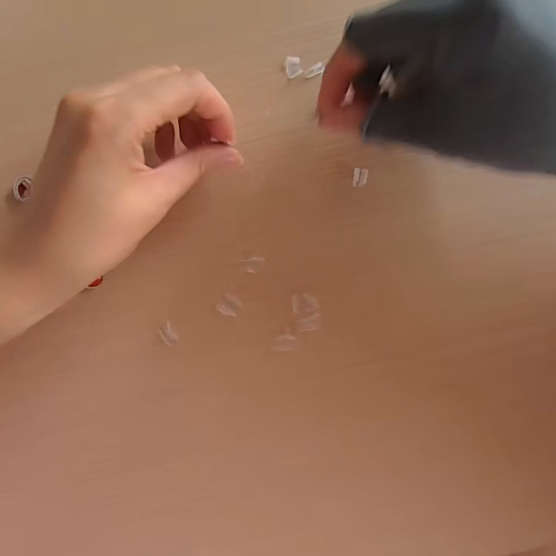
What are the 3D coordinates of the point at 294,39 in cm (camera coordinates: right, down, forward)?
(0.9, -14.4, 22.6)

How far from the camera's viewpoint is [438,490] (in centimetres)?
27.3

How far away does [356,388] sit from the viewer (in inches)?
10.60

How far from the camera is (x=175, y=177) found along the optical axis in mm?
183

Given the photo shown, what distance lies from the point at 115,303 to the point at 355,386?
152mm

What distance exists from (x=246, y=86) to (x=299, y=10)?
0.056m

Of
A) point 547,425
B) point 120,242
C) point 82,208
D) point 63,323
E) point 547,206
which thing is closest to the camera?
point 82,208

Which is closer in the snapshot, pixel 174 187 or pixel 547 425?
pixel 174 187

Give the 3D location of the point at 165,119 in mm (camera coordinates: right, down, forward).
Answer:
(-49, -68, 157)

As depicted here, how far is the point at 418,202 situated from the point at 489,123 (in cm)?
6.5

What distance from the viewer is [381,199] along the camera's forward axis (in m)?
0.239

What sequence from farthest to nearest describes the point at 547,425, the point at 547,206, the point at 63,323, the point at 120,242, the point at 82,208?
the point at 547,425 → the point at 547,206 → the point at 63,323 → the point at 120,242 → the point at 82,208

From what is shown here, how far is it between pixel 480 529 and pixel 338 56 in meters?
0.264

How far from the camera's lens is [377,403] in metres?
0.272

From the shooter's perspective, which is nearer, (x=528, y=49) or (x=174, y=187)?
(x=528, y=49)

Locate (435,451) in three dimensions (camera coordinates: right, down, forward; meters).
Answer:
(0.086, 0.096, 0.274)

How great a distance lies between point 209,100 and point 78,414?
0.587 feet

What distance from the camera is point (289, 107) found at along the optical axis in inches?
9.00

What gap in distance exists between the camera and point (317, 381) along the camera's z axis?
10.34 inches

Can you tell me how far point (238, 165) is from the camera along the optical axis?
8.23 inches

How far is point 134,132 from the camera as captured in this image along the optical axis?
14.6 cm

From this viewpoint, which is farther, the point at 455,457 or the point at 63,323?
the point at 455,457

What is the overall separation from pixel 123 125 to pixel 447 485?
0.870ft
